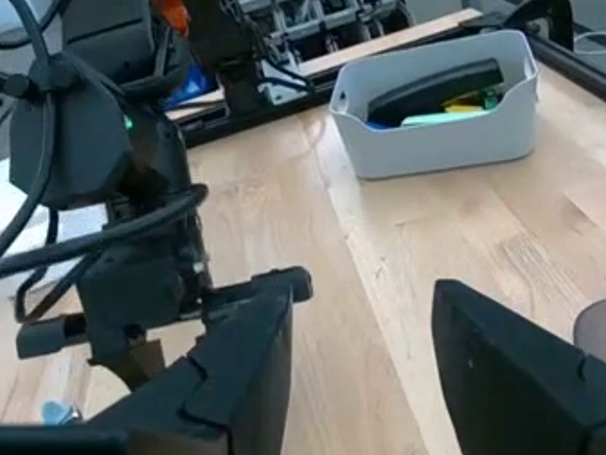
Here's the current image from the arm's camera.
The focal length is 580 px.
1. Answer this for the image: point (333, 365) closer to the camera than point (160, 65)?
No
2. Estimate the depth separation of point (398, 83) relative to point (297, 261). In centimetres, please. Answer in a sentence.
The depth gap between point (297, 261) and the farther point (398, 83) is 11.4 cm.
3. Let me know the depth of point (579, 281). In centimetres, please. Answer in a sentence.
The camera is separated from point (579, 281) by 41.4 cm.
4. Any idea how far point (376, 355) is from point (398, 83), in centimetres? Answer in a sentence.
The segment joining point (376, 355) and point (398, 83) has a length of 34.1 cm.
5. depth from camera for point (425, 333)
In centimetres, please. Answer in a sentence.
The camera sees point (425, 333) at a depth of 41.7 cm.
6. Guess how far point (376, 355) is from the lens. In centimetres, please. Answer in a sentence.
Point (376, 355) appears at a camera distance of 41.3 cm.
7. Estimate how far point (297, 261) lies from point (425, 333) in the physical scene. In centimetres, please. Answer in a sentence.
The distance separating point (425, 333) and point (297, 261) is roughly 14.9 cm.
